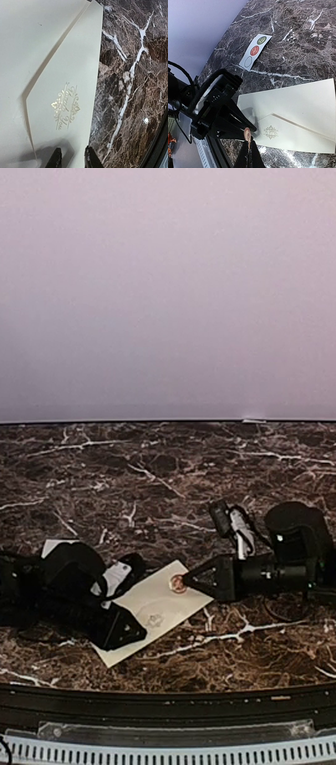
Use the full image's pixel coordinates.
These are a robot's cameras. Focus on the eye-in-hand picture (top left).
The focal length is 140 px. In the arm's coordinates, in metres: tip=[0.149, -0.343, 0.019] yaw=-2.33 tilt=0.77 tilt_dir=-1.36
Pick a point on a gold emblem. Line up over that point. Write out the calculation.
Gold emblem: at (65, 110)
Where the gripper would land: (73, 153)
Error right in the picture ≈ -0.003 m
Error up in the picture ≈ 0.032 m
Picture right, in the arm's axes = (cos(yaw), sin(yaw)) = (cos(-2.33), sin(-2.33)) = (-0.688, -0.725)
Picture up, in the arm's axes = (-sin(yaw), cos(yaw)) = (0.725, -0.688)
Move = error right × picture right + error up × picture up = -0.003 × (-0.688, -0.725) + 0.032 × (0.725, -0.688) = (0.025, -0.020) m
Target = tip + move = (0.149, -0.343) + (0.025, -0.020) = (0.174, -0.363) m
Length of the move = √(0.025² + (-0.020)²) = 0.032 m
Lined up before moving (within 0.02 m)? 0.032 ≥ 0.02, so no
